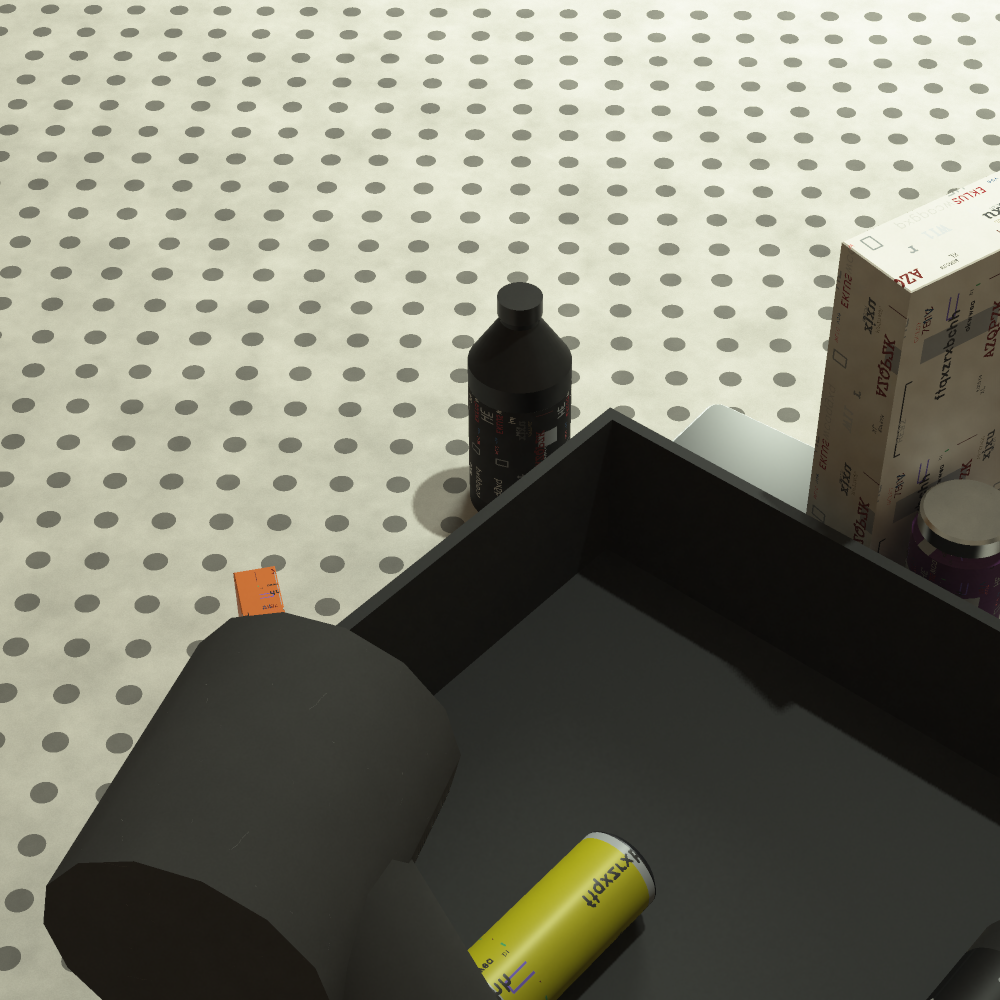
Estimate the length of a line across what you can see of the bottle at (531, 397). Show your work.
Real span ≈ 6.8 cm
Edge pixels: (468, 397), (570, 397)
Apparent span = 570 - 468 = 102 px
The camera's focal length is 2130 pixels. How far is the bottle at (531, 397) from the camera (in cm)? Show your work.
Depth = focal length × real span / apparent span = 2130 × 6.8 / 102 = 142.0 cm
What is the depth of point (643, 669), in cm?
137.4
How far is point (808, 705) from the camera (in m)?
1.352
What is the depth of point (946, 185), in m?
1.772
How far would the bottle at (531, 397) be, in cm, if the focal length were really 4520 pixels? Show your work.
Depth = focal length × real span / apparent span = 4520 × 6.8 / 102 = 301.3 cm
